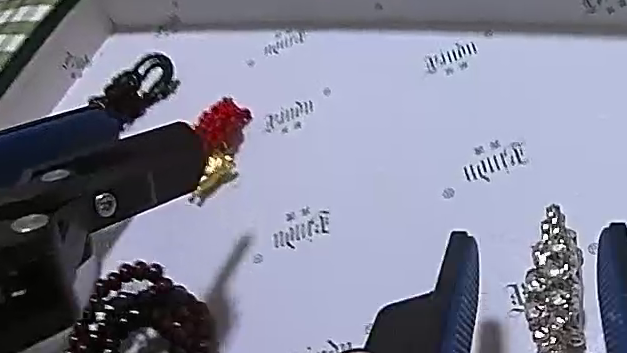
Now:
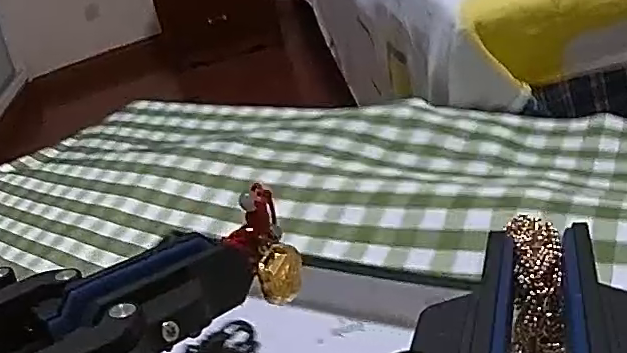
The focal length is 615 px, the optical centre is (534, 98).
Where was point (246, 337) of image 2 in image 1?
[162, 75]
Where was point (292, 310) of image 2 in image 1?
[221, 35]
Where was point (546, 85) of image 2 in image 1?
out of view
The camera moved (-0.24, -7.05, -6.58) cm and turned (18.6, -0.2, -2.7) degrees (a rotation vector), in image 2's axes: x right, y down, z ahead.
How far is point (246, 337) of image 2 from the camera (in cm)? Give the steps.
Match in image 1: (162, 75)
Lens distortion: too large to triangulate
Depth by eye ≈ 27.6 cm
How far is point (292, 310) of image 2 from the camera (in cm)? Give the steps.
Match in image 1: (221, 35)
Lens distortion: too large to triangulate
Depth by eye ≈ 30.0 cm
